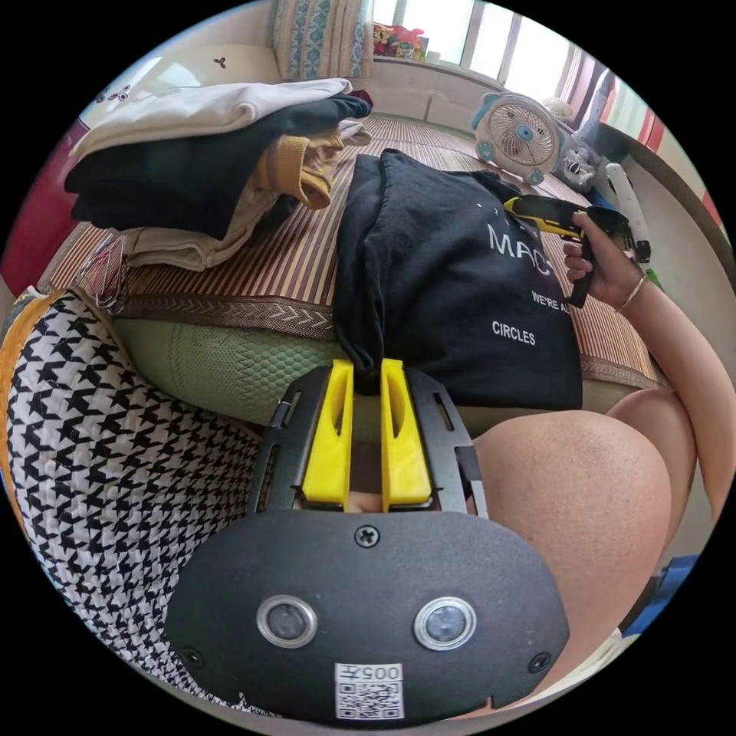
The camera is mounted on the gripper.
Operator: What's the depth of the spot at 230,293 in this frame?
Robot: 7.3 inches
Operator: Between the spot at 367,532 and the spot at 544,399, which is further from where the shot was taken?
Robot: the spot at 544,399
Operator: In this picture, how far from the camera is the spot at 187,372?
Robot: 6.8 inches
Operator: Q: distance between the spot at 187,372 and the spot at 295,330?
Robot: 5.1 inches
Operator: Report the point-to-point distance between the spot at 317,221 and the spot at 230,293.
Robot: 5.4 inches
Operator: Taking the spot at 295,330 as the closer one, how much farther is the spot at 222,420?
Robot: 4.8 inches
